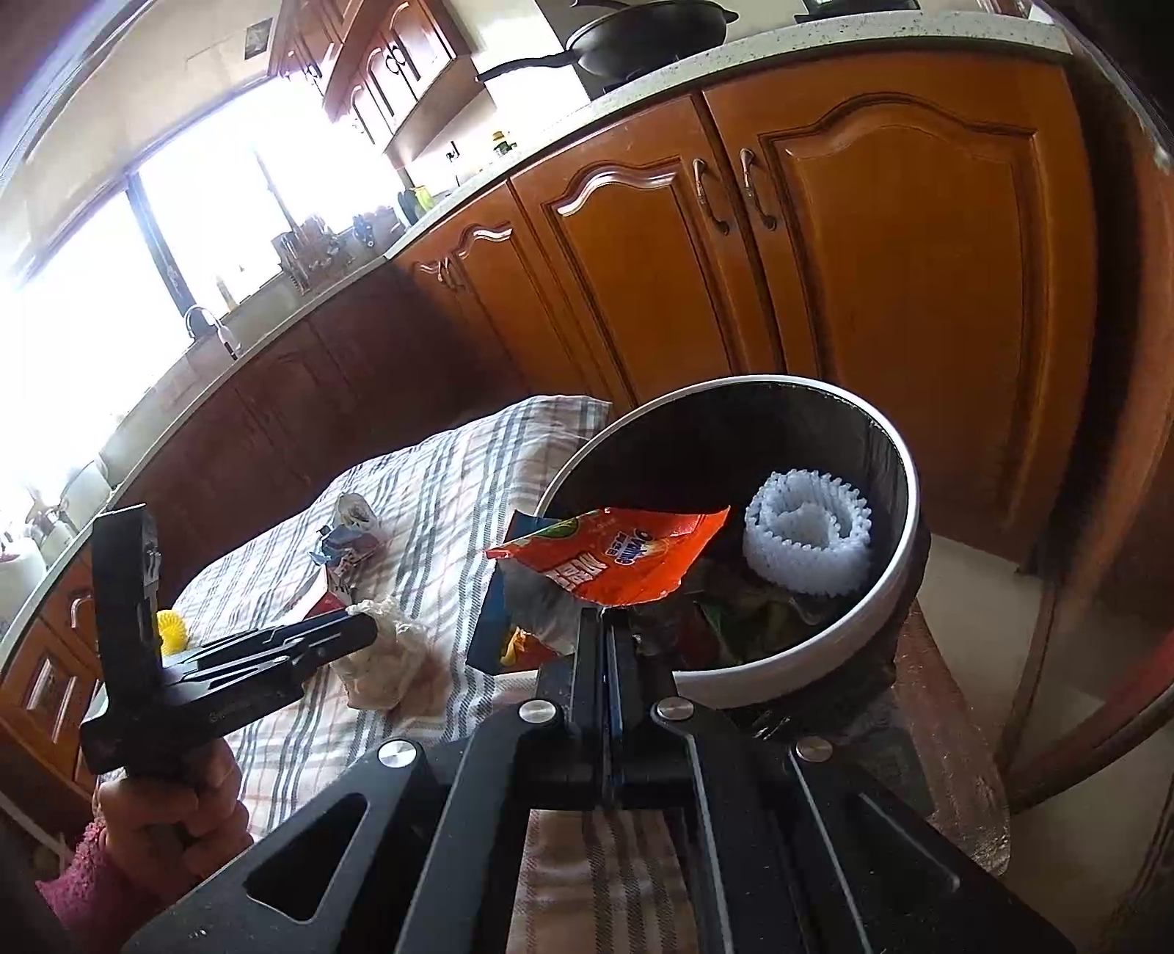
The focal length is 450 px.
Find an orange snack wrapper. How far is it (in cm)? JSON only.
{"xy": [624, 555], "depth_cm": 14.3}
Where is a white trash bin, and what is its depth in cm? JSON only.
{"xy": [806, 660], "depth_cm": 13.8}
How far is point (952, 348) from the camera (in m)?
0.392
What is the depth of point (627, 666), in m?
0.095
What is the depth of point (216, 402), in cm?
110.3
